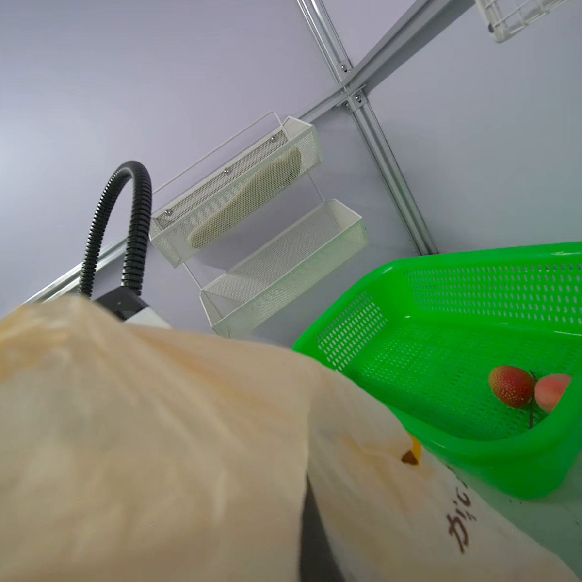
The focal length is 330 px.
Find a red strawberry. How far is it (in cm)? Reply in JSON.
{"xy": [512, 382], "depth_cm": 33.0}
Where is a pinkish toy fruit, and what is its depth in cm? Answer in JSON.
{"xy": [551, 384], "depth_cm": 29.9}
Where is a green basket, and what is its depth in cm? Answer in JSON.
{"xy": [438, 318], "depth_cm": 52.4}
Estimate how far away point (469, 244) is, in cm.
64.6
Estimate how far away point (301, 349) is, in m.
0.531
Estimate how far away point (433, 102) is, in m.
0.535
